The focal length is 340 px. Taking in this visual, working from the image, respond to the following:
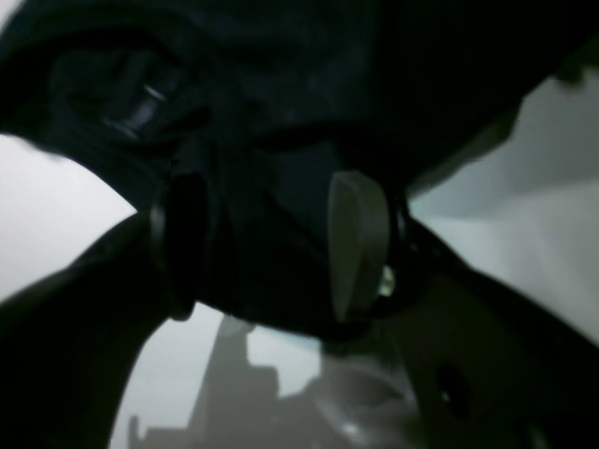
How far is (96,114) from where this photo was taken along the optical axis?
13.8cm

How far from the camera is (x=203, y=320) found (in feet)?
0.45

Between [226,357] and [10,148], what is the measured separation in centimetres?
13.3

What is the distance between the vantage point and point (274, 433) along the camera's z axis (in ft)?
0.42

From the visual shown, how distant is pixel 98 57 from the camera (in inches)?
5.54

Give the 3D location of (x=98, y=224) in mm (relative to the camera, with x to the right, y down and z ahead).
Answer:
(-84, 0, 136)

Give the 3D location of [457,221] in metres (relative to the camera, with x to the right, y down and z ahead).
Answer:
(0.066, -0.001, 0.148)

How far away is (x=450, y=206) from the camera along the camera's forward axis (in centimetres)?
14.7

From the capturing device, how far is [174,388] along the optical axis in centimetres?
13.1

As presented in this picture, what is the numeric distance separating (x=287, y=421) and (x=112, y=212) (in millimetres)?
109

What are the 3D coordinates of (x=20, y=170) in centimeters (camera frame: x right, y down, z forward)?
(-12.3, -2.4, 14.2)

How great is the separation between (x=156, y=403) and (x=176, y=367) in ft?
0.05

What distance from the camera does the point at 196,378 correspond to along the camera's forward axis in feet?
0.43

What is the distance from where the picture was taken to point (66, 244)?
138mm

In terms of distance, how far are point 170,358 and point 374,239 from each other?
101 millimetres

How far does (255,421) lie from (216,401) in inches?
0.67

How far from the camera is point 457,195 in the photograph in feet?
0.48
